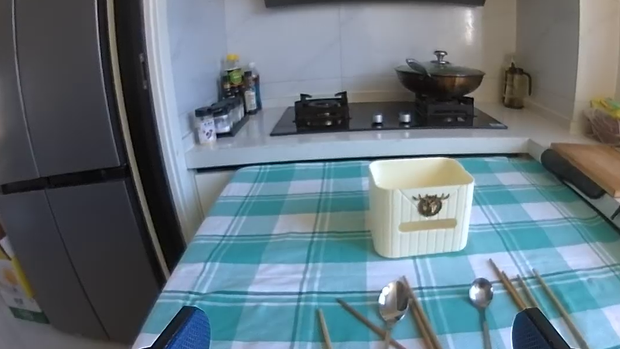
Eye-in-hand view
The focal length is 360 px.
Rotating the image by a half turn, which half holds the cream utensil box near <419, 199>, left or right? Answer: Left.
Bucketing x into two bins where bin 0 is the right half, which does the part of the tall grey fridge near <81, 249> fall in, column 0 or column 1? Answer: Column 1.
